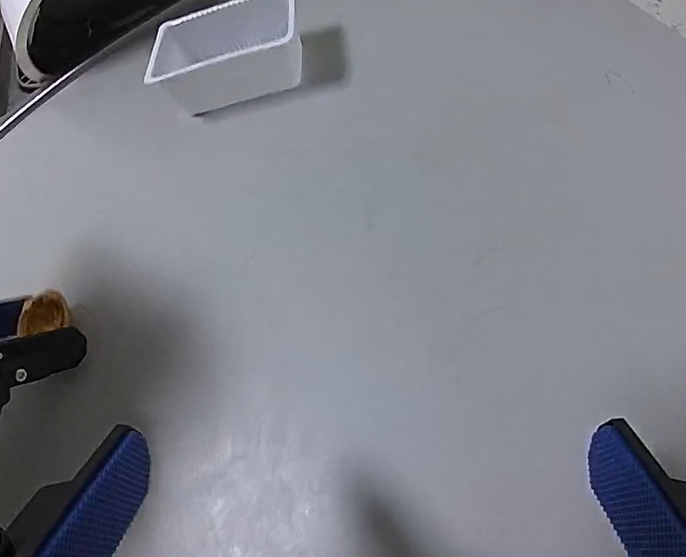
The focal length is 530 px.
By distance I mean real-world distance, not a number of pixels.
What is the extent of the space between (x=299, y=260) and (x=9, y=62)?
423mm

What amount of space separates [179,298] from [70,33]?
1.006ft

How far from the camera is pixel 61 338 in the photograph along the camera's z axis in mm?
201

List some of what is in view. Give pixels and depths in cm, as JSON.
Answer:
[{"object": "shell", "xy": [46, 314], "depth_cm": 21.9}, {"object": "grey counter", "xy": [451, 258], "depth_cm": 19.7}]

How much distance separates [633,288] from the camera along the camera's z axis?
6.78 inches

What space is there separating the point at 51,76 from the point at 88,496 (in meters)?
0.38

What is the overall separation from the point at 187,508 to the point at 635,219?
0.668 ft

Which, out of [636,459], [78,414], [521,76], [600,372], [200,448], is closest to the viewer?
[636,459]

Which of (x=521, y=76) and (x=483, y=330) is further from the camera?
(x=521, y=76)

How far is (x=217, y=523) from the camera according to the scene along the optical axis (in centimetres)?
17.2

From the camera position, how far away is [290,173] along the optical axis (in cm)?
23.7

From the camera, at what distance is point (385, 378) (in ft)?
0.60

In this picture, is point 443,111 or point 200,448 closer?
point 200,448

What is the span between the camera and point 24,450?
8.14 inches

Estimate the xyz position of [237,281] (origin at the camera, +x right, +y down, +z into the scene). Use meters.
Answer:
(-0.044, 0.001, 0.217)

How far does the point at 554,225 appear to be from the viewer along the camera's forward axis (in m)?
0.19

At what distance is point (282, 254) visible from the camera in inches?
8.56

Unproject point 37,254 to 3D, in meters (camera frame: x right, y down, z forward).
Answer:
(-0.172, -0.014, 0.262)
